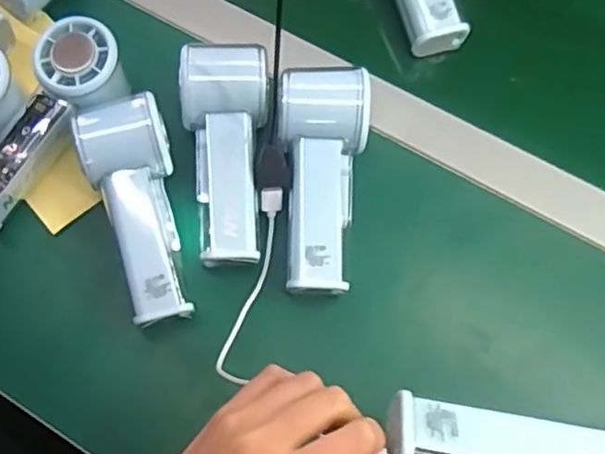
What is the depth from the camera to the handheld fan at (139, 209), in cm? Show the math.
Opposite edges: (110, 102), (179, 317)
True size across the view: about 14.8 cm
Size in pixels = sqrt((179 - 110)^2 + (317 - 102)^2) = 226 px
Focal length: about 650 px
Depth = focal length * true size / size in pixels = 650 * 14.8 / 226 = 42.6 cm
